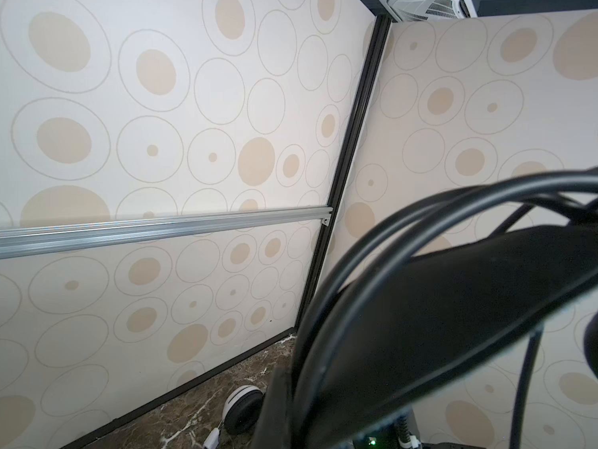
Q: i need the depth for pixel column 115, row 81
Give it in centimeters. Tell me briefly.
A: Seen from the camera, pixel column 115, row 81 lies at a depth of 38.3 centimeters.
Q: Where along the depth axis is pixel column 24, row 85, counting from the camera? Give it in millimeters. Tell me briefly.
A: Looking through the camera, pixel column 24, row 85 is about 324 millimeters away.
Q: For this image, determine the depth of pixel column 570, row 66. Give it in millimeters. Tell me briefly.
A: From where the picture was taken, pixel column 570, row 66 is about 502 millimeters away.
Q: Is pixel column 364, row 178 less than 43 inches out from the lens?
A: yes
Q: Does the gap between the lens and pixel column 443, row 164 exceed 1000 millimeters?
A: no
